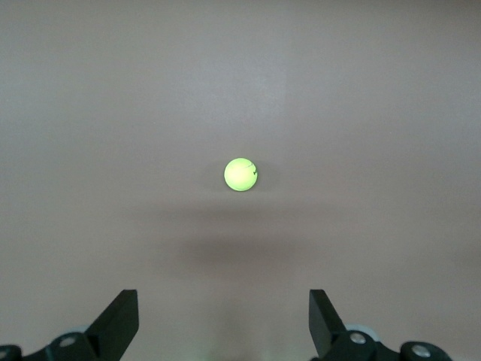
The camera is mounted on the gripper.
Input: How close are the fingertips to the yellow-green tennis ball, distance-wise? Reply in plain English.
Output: About 39.1 centimetres from the yellow-green tennis ball.
